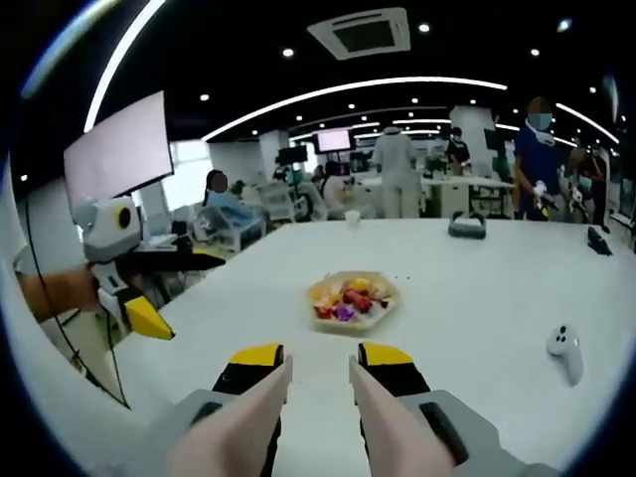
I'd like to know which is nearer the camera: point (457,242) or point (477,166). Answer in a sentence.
Comparing point (457,242) and point (477,166), the smaller distance from the camera belongs to point (457,242).
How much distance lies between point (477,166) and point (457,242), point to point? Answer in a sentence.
From point (477,166) to point (457,242) it is 3.85 m.
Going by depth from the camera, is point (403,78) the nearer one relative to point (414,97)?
yes
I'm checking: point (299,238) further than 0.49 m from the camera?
yes
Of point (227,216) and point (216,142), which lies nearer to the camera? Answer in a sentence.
Comparing point (227,216) with point (216,142), the nearer to the camera is point (227,216).
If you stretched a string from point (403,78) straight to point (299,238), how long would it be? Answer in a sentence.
The straight-line distance between point (403,78) and point (299,238) is 3.69 m.
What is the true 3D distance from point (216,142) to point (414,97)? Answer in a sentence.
The vector from point (216,142) to point (414,97) has a length of 5.51 m.
